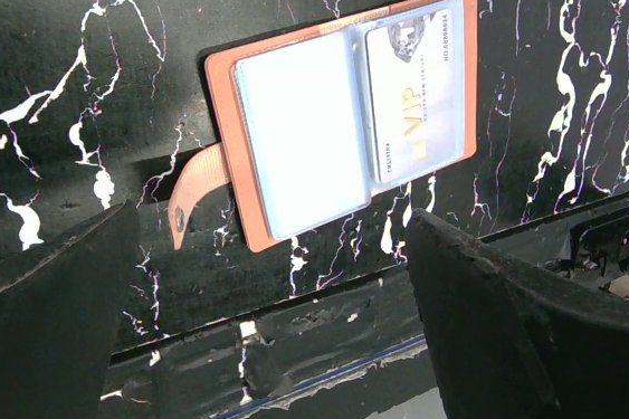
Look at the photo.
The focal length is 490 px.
Q: Would moving the gripper right in the camera's view bring it closer to the whitish credit card @ (415, 47)?
A: yes
Q: Sliding the whitish credit card @ (415, 47) straight sideways out of the frame, which way is the longer trip, right or left?
A: left
